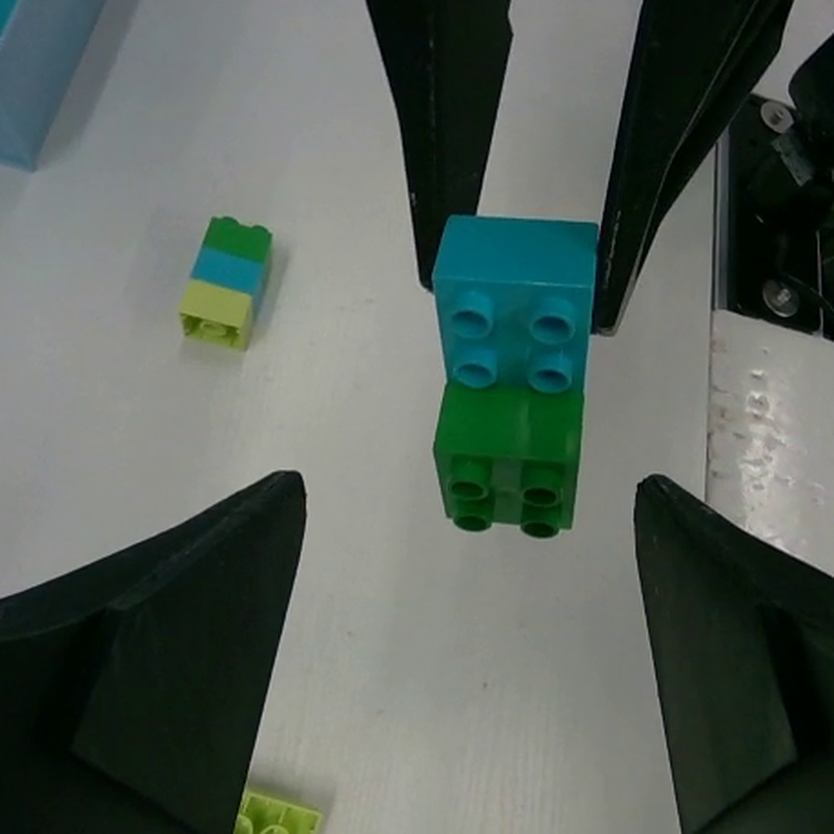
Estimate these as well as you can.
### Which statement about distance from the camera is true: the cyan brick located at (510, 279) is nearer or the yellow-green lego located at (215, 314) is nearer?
the cyan brick is nearer

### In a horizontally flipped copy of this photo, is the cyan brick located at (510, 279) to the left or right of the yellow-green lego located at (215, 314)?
left

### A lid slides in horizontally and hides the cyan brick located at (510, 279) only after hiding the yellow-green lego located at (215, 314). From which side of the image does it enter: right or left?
left

